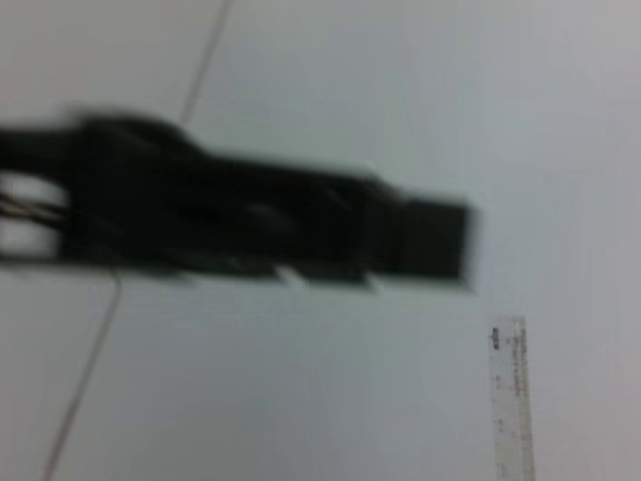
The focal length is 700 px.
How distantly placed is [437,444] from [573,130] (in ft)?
0.796

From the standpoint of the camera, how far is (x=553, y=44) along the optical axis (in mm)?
536

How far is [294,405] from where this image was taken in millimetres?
486

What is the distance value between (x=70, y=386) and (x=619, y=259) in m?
0.402

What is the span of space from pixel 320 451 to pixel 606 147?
11.45 inches

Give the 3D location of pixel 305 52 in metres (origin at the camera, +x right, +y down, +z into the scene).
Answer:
(-0.013, -0.157, 0.584)

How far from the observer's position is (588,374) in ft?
1.490

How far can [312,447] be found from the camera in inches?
18.65

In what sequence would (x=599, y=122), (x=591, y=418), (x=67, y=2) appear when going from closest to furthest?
1. (x=591, y=418)
2. (x=599, y=122)
3. (x=67, y=2)

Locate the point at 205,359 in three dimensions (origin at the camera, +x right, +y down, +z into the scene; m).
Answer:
(-0.083, 0.087, 0.510)

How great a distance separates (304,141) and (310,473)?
0.814ft

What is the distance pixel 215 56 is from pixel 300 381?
29.1cm

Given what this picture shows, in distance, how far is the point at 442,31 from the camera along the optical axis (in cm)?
56.1

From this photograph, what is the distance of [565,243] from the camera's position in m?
0.484

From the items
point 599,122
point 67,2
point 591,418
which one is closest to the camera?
point 591,418

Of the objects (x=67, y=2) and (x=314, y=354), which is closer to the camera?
(x=314, y=354)

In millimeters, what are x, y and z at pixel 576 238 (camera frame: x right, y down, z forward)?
(175, -2, 484)

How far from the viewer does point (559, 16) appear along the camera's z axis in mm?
543

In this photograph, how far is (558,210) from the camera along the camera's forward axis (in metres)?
0.493

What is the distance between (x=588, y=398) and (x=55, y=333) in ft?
1.270

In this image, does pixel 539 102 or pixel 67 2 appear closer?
pixel 539 102

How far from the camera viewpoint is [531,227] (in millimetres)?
492

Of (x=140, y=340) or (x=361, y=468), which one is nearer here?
(x=361, y=468)
